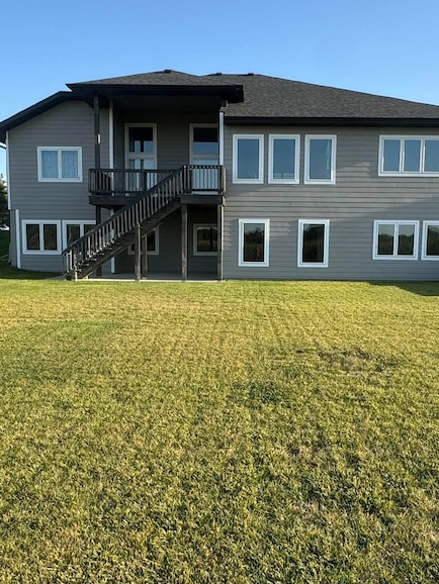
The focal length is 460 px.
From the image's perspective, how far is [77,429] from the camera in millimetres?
3871

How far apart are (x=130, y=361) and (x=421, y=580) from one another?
411 cm

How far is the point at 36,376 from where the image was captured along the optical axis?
5211mm

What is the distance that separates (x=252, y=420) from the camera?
398 cm

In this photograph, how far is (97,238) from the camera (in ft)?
48.5

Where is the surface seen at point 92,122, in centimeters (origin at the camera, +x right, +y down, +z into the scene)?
(-464, -623, 1715)

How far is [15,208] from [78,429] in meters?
15.9

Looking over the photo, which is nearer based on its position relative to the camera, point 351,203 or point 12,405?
point 12,405

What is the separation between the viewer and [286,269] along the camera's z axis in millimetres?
16025

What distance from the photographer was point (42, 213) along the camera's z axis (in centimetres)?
1767

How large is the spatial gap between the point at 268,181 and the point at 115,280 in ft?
20.2

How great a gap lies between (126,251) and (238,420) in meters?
14.6

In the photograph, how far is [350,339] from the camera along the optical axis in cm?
674

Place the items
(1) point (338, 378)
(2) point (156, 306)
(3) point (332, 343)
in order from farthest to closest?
(2) point (156, 306), (3) point (332, 343), (1) point (338, 378)

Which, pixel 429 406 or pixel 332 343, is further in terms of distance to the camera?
pixel 332 343

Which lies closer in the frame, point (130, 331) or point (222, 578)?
point (222, 578)

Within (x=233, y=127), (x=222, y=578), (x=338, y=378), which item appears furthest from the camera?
(x=233, y=127)

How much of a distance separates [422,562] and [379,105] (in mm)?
16865

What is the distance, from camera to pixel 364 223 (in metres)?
15.9

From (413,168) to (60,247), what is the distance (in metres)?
13.1

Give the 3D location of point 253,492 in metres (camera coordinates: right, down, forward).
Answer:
(0.22, 1.30, 2.95)

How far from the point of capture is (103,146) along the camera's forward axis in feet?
55.5

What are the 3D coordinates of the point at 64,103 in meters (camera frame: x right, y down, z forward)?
(-5.64, -6.89, 17.07)
